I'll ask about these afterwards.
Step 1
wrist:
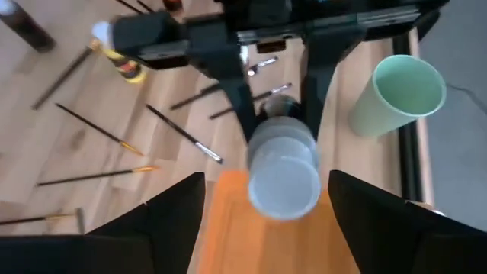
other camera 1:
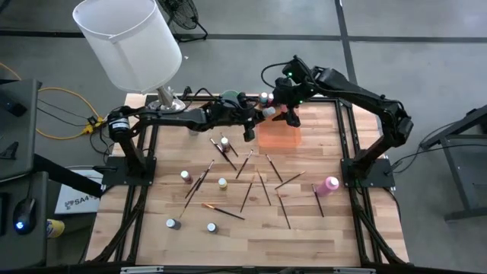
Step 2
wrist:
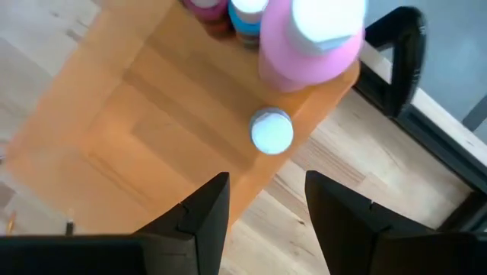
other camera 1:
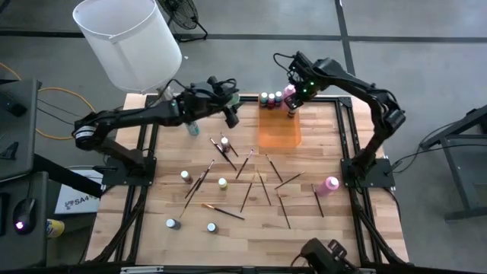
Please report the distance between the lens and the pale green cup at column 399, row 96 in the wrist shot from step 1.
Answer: About 12.9 inches from the camera.
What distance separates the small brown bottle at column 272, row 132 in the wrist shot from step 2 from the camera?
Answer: Estimated at 6.5 inches.
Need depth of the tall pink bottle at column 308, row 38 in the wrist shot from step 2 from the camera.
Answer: About 3.7 inches.
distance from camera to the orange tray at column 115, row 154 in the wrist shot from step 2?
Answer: 10.6 inches from the camera.
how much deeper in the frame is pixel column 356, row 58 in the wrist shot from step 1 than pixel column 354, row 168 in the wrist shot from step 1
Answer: 2.8 inches farther.
